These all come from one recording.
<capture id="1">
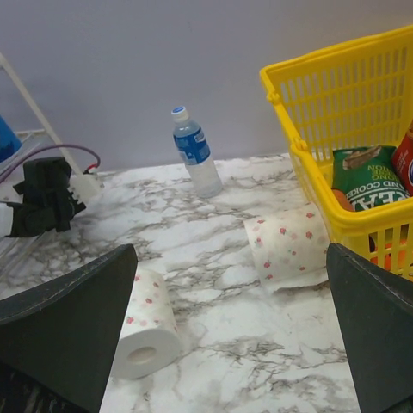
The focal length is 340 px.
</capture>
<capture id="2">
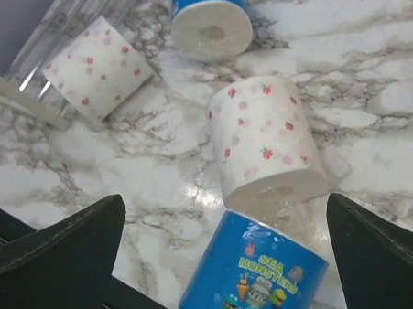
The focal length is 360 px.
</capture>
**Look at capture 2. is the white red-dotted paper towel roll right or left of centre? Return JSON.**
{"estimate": "left"}

